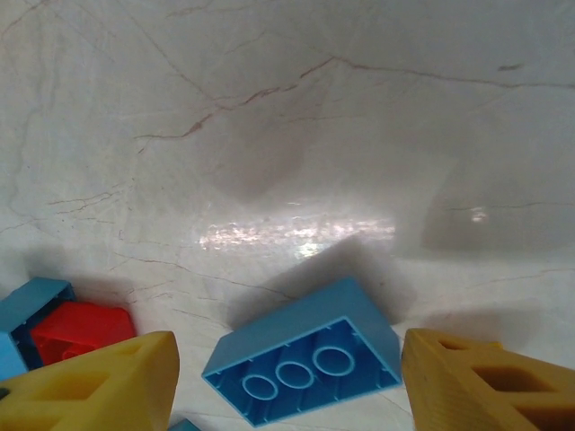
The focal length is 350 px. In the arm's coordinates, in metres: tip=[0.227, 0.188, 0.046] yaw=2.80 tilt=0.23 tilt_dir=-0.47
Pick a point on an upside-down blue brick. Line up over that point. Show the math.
Upside-down blue brick: pixel (305, 364)
Spot straight below the gripper: (311, 273)
Gap right in the image ≈ 0.003 m
Gap up in the image ≈ -0.020 m
Image right, in the arm's axes = (cos(yaw), sin(yaw)) = (cos(2.80), sin(2.80)) = (-0.942, 0.335)
Image up, in the arm's axes = (-sin(yaw), cos(yaw)) = (-0.335, -0.942)
Move = gap right × image right + gap up × image up = 0.003 × (-0.942, 0.335) + (-0.020) × (-0.335, -0.942) = (0.004, 0.020) m
New position = tip + move = (0.227, 0.188) + (0.004, 0.020) = (0.231, 0.208) m
Length of the move = √(0.004² + 0.020²) = 0.02040 m
Lined up before moving (within 0.02 m)? 0.02040 ≥ 0.02, so no
